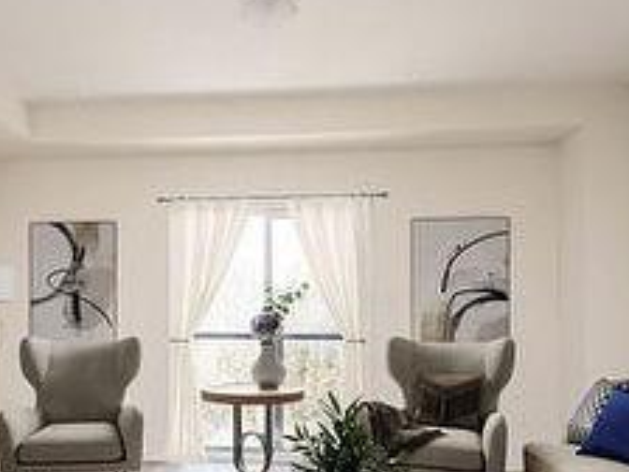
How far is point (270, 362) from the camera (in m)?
5.06
